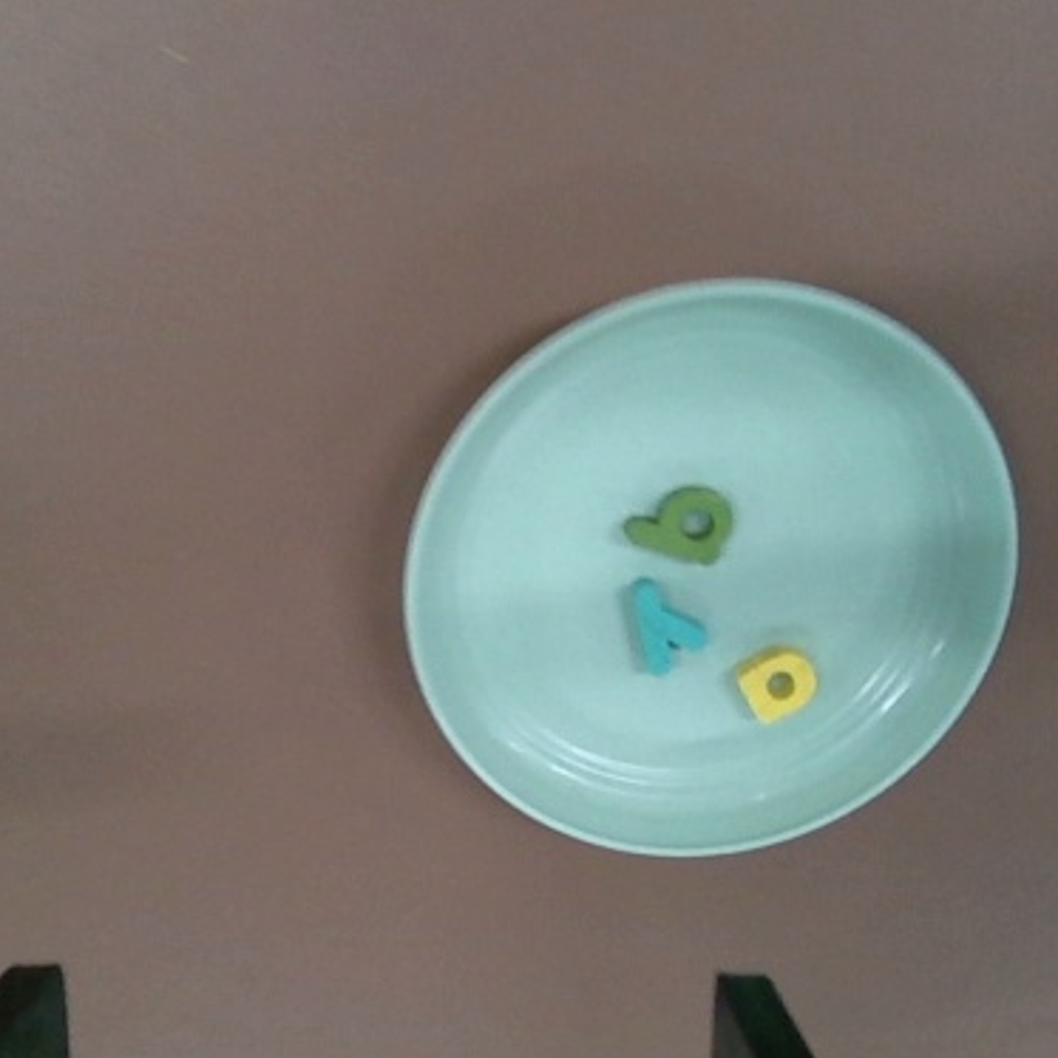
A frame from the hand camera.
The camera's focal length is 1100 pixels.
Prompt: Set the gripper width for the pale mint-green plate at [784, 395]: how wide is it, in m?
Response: 0.200

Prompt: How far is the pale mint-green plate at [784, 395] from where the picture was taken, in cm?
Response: 35.1

